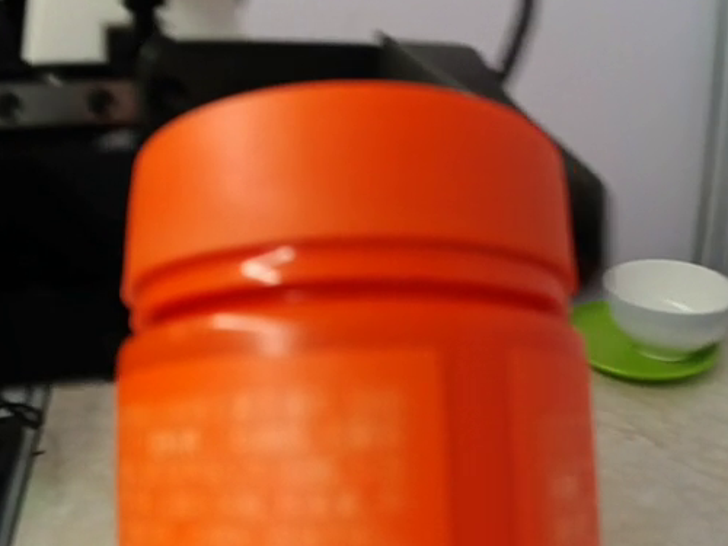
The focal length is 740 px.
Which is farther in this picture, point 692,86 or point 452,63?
point 692,86

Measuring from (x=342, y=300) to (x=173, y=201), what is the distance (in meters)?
0.021

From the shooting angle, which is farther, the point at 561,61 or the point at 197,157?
the point at 561,61

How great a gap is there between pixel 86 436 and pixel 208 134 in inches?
22.90

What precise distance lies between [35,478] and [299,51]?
50.4 cm

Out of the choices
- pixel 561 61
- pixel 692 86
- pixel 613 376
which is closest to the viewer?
pixel 613 376

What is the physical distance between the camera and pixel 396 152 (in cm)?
6.6

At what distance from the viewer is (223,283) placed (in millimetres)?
66

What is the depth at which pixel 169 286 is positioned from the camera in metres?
0.071

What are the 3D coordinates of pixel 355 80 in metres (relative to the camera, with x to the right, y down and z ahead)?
(-0.002, -0.040, 0.151)

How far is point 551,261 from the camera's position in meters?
0.075

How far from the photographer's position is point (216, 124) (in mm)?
69

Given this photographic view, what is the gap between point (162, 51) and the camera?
0.138m

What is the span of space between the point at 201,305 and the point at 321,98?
22mm

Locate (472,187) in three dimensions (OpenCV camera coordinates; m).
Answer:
(0.010, -0.008, 0.069)

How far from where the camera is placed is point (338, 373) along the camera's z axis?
6.0 centimetres

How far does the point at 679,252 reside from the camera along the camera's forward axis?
85.6 centimetres

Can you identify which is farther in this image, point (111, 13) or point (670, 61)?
point (670, 61)

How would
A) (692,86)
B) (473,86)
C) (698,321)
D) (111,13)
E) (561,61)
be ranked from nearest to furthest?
1. (473,86)
2. (111,13)
3. (698,321)
4. (561,61)
5. (692,86)

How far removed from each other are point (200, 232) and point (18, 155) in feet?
0.283

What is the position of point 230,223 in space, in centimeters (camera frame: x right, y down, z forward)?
(-1.2, -0.4, 6.7)

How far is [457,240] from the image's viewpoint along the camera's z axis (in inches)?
2.62

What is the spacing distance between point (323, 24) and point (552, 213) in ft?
2.030
